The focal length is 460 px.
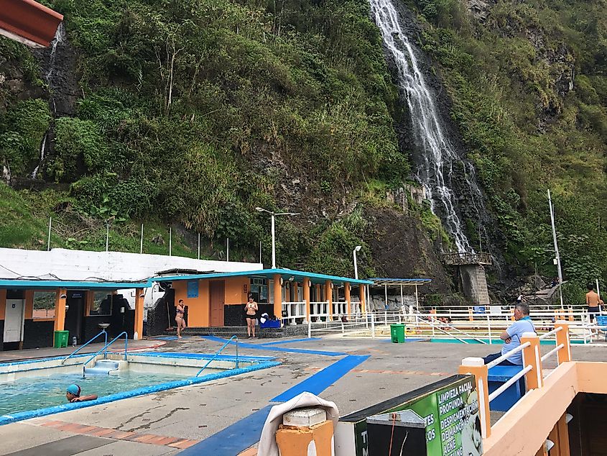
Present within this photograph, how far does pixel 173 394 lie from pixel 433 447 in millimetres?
6198

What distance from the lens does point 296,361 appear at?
11773 millimetres

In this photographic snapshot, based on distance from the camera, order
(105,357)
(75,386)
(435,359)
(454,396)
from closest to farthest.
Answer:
(454,396) < (75,386) < (435,359) < (105,357)

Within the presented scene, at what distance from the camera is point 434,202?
147 feet

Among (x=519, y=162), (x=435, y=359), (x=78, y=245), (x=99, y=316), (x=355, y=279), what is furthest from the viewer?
(x=519, y=162)

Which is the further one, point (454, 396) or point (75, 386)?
point (75, 386)

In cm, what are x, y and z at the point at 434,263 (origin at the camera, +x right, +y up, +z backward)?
(1092, -295, -3822)

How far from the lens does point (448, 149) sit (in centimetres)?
4909

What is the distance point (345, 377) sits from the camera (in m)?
8.99

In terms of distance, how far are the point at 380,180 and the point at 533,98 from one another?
34.7m

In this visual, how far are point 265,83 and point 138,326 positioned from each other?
2567 cm

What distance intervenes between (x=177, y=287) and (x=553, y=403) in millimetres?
19971

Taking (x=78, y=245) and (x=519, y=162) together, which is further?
(x=519, y=162)

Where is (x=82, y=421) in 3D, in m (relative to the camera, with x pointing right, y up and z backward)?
(-2.91, -2.54, -6.06)

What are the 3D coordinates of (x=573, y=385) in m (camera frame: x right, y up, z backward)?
(4.94, -2.87, -8.42)

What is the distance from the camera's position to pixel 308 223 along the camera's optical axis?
115ft

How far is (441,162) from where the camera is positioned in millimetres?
47438

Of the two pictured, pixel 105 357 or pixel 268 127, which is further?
pixel 268 127

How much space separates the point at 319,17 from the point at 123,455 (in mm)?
52048

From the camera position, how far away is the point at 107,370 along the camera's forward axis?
13164 mm

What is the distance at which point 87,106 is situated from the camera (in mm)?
32000

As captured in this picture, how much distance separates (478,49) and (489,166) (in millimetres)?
23569

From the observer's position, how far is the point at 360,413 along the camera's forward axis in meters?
2.47
